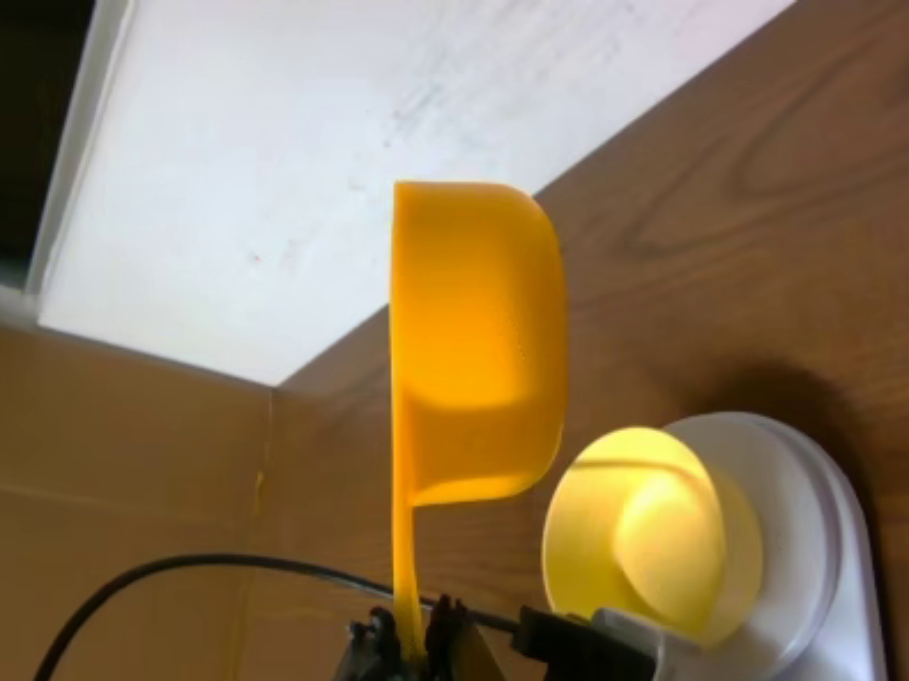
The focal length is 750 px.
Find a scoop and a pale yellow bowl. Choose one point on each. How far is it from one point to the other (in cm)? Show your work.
Scoop: pixel (477, 254), depth ~ 11.4 cm
Pale yellow bowl: pixel (650, 544), depth ~ 40.4 cm
Gap across the image ~ 15.8 cm
Depth gap = 40.4 - 11.4 = 29.0 cm
Total distance = sqrt(gap across the image**2 + depth gap**2) = sqrt(15.8**2 + 29.0**2) = 33.0 cm
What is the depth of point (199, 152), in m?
0.64
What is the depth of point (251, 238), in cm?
76.3
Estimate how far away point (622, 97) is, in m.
0.54
